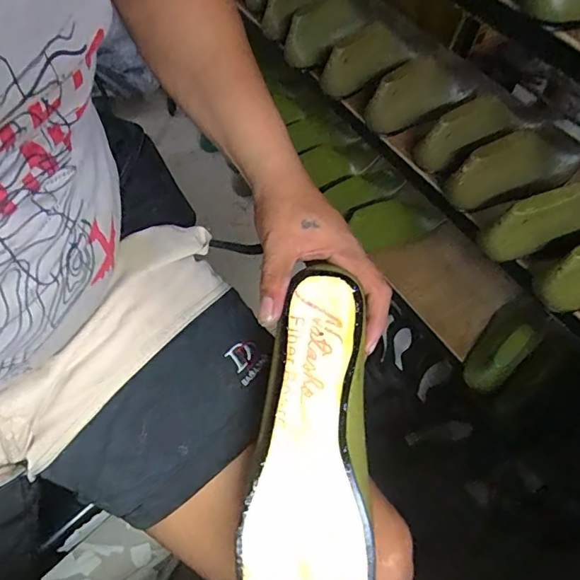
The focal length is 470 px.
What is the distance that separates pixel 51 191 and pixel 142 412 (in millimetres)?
164

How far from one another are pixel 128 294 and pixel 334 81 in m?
0.514

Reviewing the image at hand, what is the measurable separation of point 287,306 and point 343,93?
513mm

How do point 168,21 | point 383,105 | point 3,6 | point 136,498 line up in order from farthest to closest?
point 383,105 > point 168,21 > point 136,498 > point 3,6

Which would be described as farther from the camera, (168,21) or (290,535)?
(168,21)

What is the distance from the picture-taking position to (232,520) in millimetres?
344

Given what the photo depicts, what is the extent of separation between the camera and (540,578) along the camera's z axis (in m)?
0.784

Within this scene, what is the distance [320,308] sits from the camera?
12.70 inches

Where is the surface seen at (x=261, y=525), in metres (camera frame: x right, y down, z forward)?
(-0.017, 0.142, 0.285)

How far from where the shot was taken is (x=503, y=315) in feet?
2.513

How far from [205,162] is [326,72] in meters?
0.651

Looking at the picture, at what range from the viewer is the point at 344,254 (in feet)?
1.109

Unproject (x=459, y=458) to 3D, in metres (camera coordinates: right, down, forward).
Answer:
(0.316, 0.314, 0.880)

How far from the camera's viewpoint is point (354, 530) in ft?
0.945

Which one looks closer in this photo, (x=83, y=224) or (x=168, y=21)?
(x=83, y=224)

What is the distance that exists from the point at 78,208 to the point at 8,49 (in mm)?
117

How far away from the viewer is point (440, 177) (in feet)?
2.151

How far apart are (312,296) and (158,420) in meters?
0.146

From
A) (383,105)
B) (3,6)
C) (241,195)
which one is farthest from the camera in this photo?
(241,195)

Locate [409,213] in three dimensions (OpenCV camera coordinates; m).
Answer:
(0.239, -0.152, 0.942)

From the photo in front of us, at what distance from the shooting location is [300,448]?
297 mm

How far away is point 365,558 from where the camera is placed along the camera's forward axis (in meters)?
0.287
